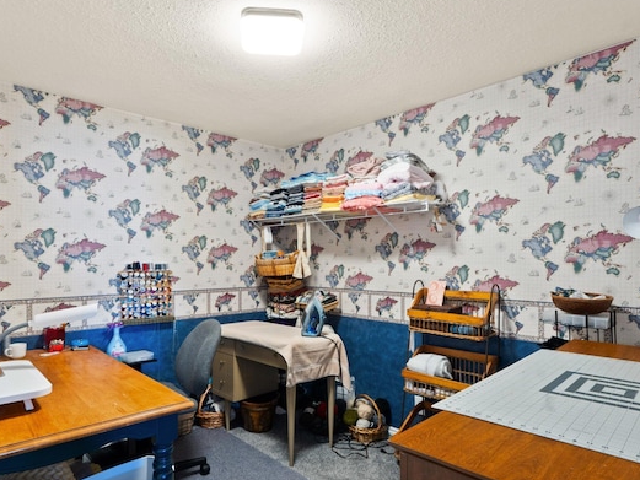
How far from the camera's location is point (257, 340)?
2.82 metres

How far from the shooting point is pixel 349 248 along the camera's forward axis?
11.4ft

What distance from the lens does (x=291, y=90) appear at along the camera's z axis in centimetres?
271

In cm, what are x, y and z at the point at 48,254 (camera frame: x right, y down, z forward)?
(-179, 10, 275)

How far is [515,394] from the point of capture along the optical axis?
124 cm

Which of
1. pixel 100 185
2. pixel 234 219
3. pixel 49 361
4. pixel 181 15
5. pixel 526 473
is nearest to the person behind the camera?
pixel 526 473

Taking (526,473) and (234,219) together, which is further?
(234,219)

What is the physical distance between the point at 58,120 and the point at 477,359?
3.10m

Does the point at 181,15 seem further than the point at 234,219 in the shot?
No

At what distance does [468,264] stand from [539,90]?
3.60ft

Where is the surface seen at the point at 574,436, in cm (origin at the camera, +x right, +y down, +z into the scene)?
(59, 46, 96)

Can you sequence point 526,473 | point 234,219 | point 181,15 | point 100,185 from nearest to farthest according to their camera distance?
point 526,473 → point 181,15 → point 100,185 → point 234,219

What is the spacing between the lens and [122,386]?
72.0 inches

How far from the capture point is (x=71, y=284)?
2831mm

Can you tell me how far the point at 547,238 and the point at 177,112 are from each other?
262 cm

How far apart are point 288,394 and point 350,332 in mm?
903

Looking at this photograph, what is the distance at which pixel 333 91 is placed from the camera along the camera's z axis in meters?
2.74

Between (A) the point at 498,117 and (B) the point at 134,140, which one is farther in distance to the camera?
(B) the point at 134,140

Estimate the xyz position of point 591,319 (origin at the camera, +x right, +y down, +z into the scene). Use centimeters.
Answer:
(133, 40, 206)

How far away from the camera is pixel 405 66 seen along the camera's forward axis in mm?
2415

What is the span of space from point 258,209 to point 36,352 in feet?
6.40

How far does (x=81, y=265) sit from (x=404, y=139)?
2.46 meters

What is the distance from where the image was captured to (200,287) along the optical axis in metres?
3.48
